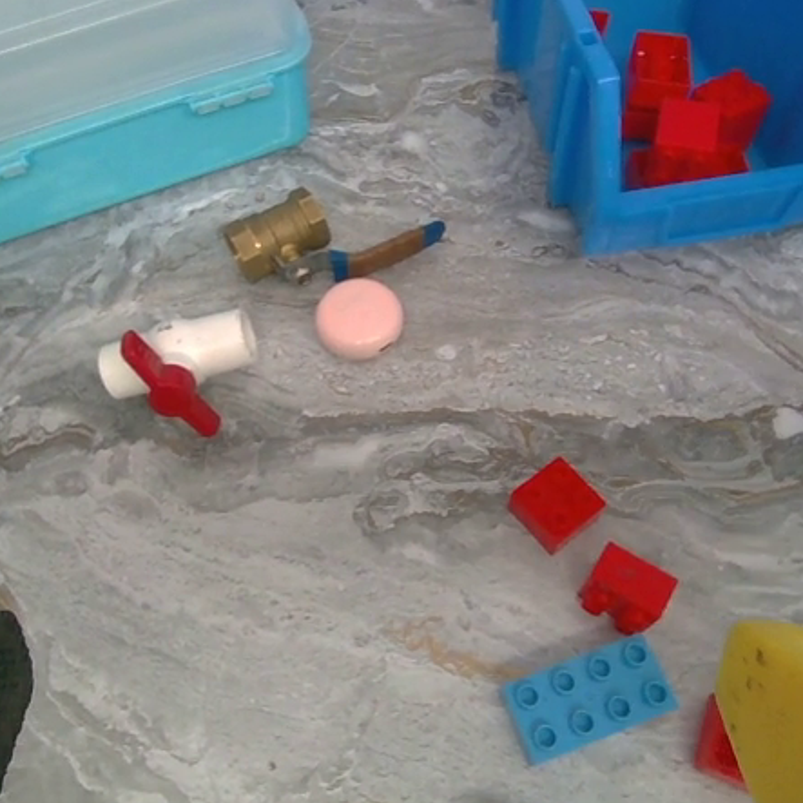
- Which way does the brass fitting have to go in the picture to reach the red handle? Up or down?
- down
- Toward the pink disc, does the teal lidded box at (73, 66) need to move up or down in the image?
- down
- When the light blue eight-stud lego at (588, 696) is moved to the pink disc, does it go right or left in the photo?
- left
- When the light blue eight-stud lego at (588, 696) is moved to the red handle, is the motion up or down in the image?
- up
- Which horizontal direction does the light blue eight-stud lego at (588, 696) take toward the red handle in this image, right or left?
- left
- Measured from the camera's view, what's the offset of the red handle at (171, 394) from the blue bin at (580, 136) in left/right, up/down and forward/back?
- left 0.212 m, down 0.139 m and back 0.030 m
